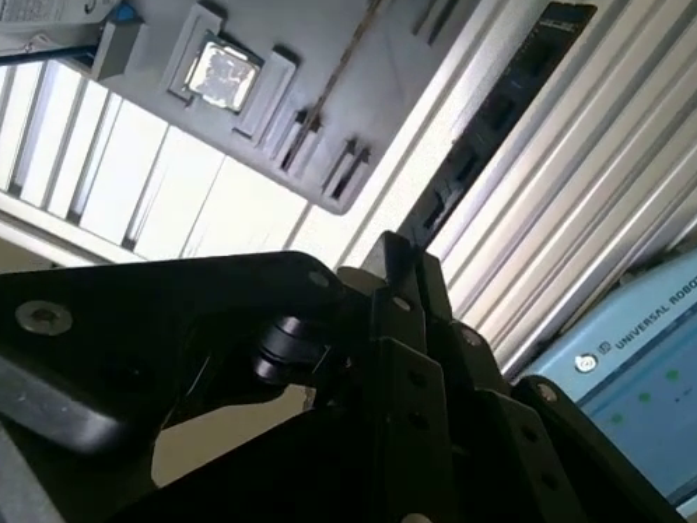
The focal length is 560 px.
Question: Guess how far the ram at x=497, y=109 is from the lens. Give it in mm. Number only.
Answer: 147

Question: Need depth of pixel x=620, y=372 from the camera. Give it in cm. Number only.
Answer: 40.2

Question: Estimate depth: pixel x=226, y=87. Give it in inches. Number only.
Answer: 13.4

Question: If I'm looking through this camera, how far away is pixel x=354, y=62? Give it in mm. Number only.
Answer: 335

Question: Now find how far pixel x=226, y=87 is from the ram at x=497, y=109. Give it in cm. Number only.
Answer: 23.1

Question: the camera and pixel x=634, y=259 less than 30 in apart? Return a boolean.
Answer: true

